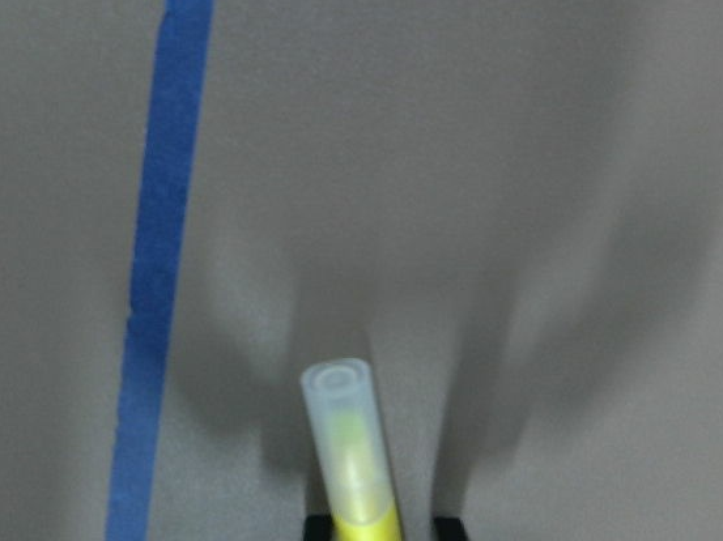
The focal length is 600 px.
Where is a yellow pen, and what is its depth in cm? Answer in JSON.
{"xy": [339, 396], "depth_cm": 13.6}
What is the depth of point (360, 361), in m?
0.143
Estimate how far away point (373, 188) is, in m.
0.133
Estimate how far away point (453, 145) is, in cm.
13.1
